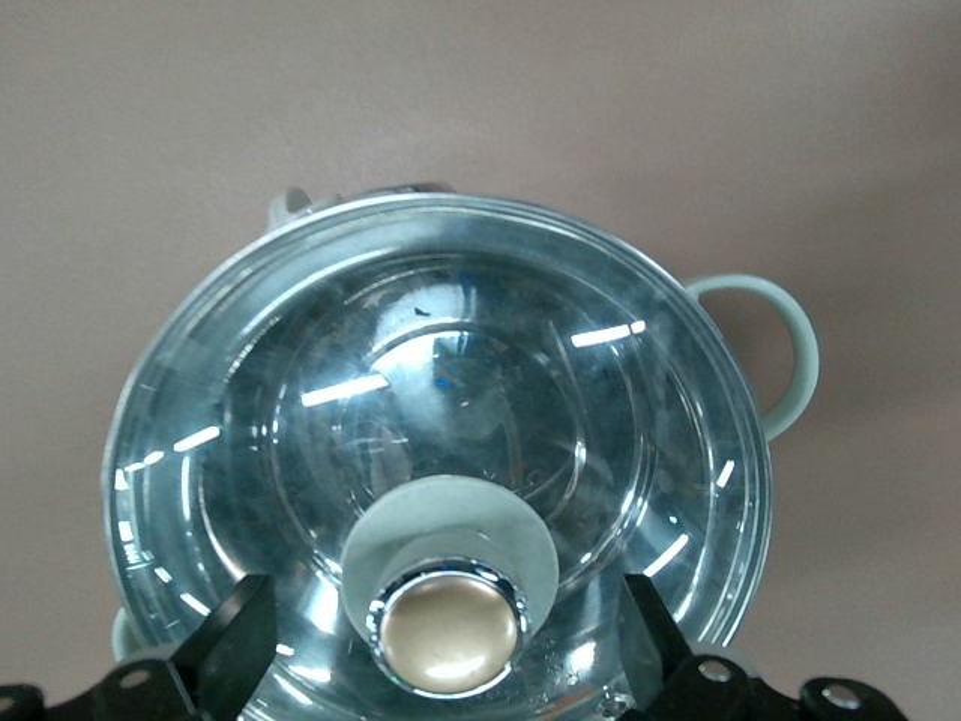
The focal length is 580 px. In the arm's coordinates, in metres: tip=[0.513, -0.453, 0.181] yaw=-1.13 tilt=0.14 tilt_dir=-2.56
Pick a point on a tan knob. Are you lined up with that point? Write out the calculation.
Tan knob: pixel (446, 637)
Going straight down, the gripper lands at: (448, 587)
Offset right in the image ≈ -0.001 m
Offset up in the image ≈ -0.009 m
Image right, in the arm's axes = (cos(yaw), sin(yaw)) = (cos(-1.13), sin(-1.13)) = (0.427, -0.904)
Image up, in the arm's axes = (-sin(yaw), cos(yaw)) = (0.904, 0.427)
Move = offset right × image right + offset up × image up = -0.001 × (0.427, -0.904) + (-0.009) × (0.904, 0.427) = (-0.009, -0.003) m
Goal = tip + move = (0.513, -0.453) + (-0.009, -0.003) = (0.504, -0.456) m
Length of the move = √((-0.009)² + (-0.003)²) = 0.009 m
Lined up (within 0.02 m)? 0.009 < 0.02, so yes
